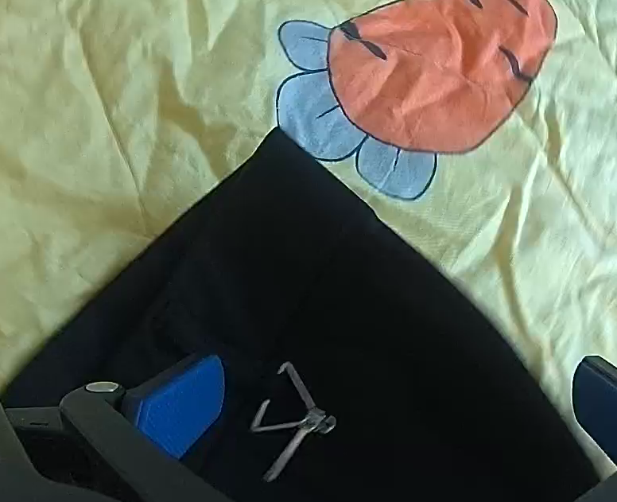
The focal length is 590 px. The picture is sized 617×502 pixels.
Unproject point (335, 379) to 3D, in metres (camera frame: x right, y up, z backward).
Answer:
(0.009, -0.043, -0.196)

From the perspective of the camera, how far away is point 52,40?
0.21 metres

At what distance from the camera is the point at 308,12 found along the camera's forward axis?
0.876ft

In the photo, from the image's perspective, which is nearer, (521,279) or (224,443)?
(224,443)

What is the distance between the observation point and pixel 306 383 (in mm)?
193

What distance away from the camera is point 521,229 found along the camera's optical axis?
262mm

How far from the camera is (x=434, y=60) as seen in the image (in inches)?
11.29

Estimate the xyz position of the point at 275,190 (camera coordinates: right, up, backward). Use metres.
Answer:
(-0.012, 0.022, -0.216)

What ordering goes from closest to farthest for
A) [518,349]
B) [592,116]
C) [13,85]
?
[13,85] < [518,349] < [592,116]

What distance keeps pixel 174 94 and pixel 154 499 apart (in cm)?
18.3

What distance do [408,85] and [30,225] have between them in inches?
7.10

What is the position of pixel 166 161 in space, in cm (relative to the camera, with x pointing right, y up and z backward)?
(-5.3, 3.2, -21.4)

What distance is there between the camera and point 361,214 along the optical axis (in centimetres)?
22.0

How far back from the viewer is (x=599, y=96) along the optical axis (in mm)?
335

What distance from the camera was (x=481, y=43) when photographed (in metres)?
0.31

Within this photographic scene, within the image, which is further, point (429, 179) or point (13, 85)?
point (429, 179)

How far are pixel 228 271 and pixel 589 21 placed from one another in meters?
0.34

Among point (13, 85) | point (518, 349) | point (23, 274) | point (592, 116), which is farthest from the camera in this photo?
point (592, 116)

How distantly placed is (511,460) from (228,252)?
0.406 feet

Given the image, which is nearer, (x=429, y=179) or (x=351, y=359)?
(x=351, y=359)

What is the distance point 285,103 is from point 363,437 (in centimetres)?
13.6

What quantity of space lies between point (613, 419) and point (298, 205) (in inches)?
5.26

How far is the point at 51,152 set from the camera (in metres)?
0.20
